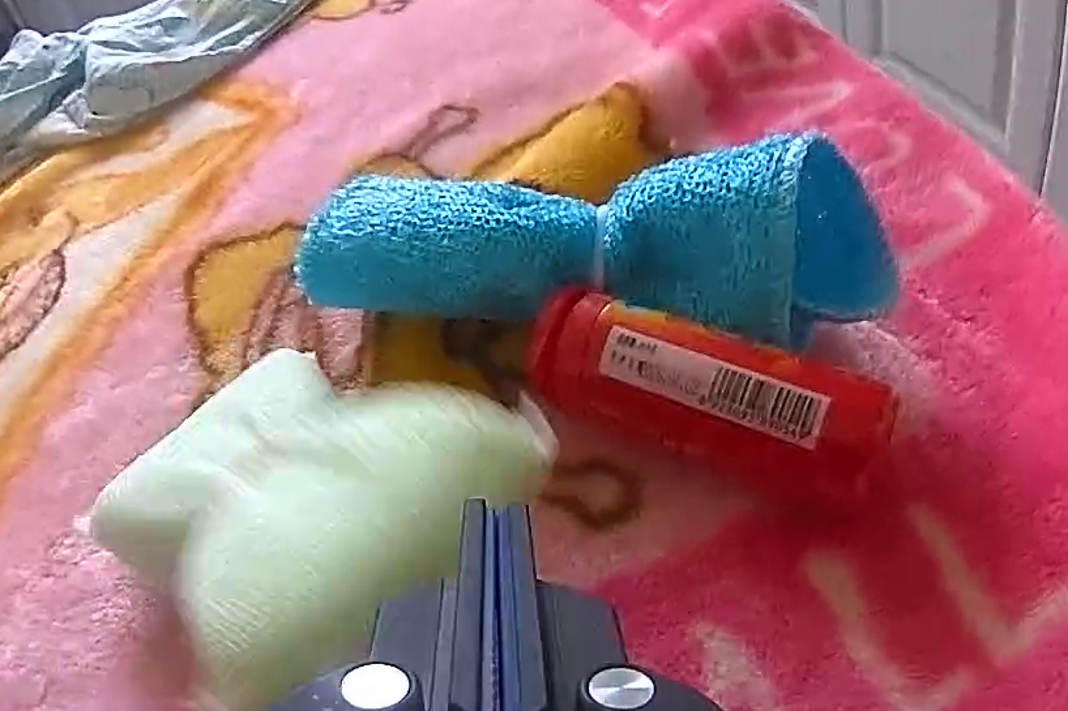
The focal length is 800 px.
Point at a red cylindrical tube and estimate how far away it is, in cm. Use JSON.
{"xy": [801, 428], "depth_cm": 16.6}
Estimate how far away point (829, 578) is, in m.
0.167
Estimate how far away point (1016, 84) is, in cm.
74.6
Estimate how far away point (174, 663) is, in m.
0.197
